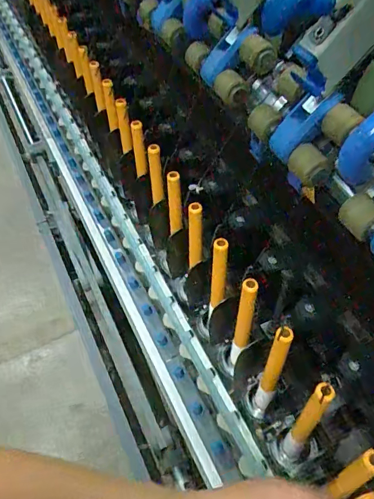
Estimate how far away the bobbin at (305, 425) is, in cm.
49.3
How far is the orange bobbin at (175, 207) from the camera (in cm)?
62.0
